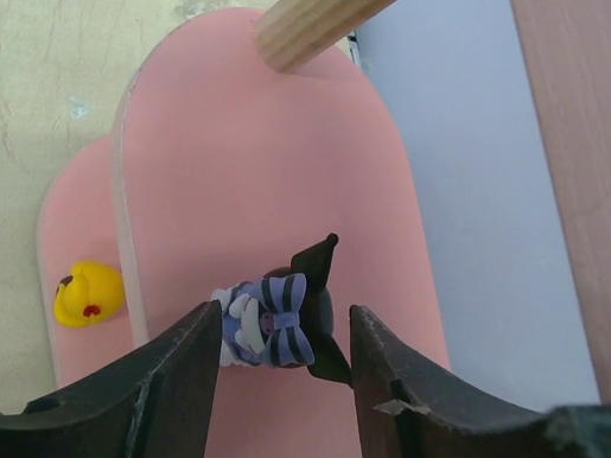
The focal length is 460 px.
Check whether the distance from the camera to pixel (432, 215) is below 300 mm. no
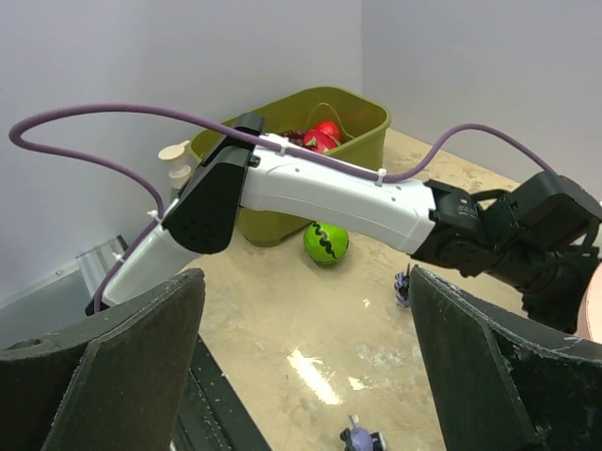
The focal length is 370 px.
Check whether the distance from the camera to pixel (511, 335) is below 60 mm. no
